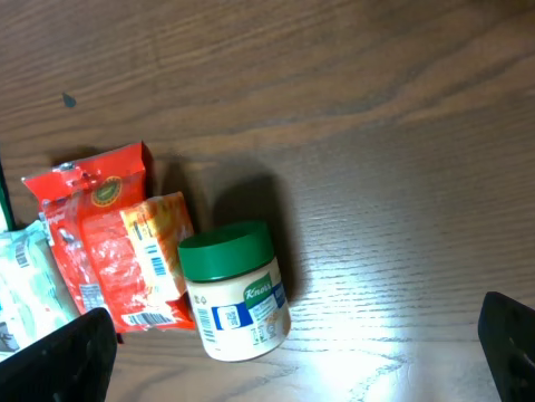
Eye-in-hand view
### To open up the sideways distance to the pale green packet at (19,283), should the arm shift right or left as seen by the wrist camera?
right

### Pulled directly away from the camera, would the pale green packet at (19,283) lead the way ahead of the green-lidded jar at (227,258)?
yes

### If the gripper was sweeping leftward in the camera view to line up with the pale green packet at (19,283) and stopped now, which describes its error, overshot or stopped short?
stopped short

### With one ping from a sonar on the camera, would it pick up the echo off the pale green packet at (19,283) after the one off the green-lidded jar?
yes

